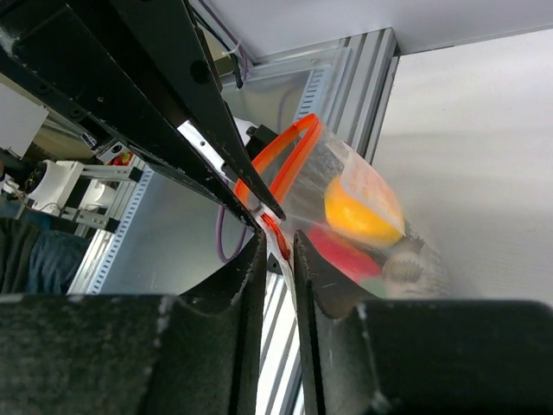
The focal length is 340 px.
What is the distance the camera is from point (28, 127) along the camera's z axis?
1561 millimetres

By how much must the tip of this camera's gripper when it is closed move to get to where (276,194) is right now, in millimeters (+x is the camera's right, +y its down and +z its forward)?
(-1, -26, 64)

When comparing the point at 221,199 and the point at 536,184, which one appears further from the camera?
the point at 536,184

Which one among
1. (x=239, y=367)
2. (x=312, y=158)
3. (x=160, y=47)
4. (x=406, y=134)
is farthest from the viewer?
(x=406, y=134)

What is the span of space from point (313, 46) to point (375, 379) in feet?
2.13

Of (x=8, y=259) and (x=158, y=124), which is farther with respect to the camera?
(x=8, y=259)

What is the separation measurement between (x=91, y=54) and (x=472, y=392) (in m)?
0.13

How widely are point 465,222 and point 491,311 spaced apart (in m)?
0.36

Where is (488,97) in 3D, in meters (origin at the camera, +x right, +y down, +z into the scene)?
(0.246, -0.133, 0.394)

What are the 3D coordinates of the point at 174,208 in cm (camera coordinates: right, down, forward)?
(-19.7, -0.2, 63.2)

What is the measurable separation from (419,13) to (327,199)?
0.40 meters

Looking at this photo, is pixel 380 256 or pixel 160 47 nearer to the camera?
pixel 160 47

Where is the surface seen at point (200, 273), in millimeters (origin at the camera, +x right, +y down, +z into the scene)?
(-126, 100, 530)

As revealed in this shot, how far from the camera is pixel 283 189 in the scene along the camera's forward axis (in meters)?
0.21

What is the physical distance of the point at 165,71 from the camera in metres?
0.12

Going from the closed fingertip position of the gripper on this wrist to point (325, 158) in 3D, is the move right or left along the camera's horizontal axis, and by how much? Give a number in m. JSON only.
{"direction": "right", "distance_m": 0.034}

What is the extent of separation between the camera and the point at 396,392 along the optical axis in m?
0.03

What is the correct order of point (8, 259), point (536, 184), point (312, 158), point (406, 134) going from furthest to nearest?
point (8, 259) > point (406, 134) > point (536, 184) > point (312, 158)

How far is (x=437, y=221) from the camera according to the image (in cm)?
36.5

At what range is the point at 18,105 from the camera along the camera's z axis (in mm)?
1520

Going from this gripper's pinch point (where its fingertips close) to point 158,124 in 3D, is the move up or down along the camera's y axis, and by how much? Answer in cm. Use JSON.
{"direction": "up", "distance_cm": 5.1}

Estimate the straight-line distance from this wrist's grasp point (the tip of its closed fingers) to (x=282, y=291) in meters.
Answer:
0.29

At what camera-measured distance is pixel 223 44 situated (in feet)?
2.10

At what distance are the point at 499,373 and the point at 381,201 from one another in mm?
244

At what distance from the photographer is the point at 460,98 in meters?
0.41

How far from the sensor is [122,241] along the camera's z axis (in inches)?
26.70

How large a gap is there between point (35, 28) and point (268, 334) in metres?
0.38
